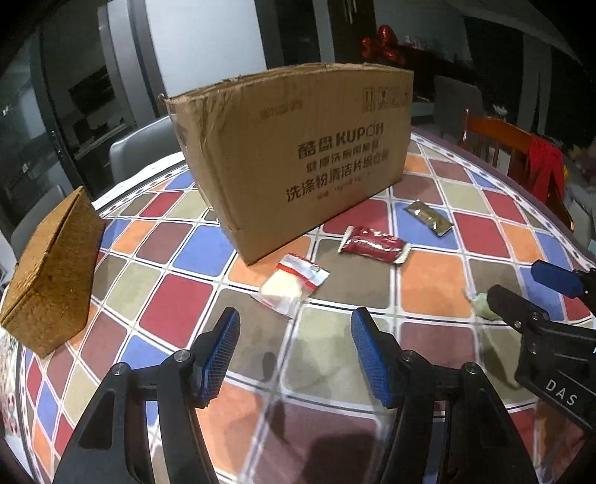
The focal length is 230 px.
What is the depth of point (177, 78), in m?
0.822
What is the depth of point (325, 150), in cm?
17.2
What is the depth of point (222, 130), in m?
0.118
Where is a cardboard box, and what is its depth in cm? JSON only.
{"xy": [282, 148], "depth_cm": 15.0}
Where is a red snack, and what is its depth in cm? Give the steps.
Pixel: (361, 241)
Opposite edges: (372, 258), (378, 231)
Size in pixels = sqrt((378 - 372)**2 + (258 - 231)**2) = 28 px
Physical size ~ 2.4 cm
Depth = focal length * physical size / size in pixels = 230 * 2.4 / 28 = 19.7 cm
